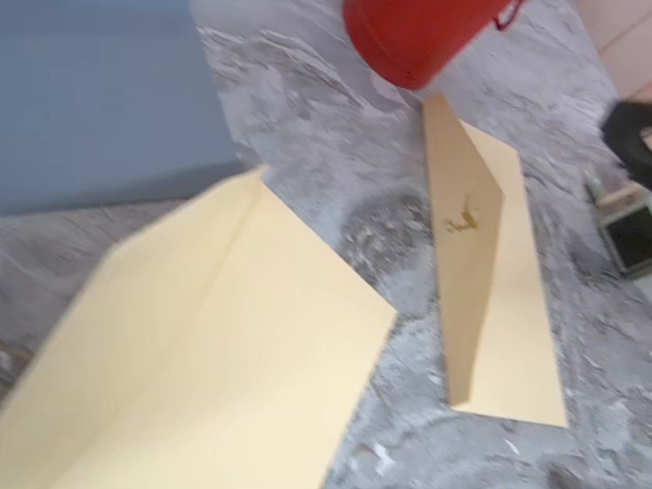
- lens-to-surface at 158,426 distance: 21.7cm
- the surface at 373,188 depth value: 33.7cm
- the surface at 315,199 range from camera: 30.6cm
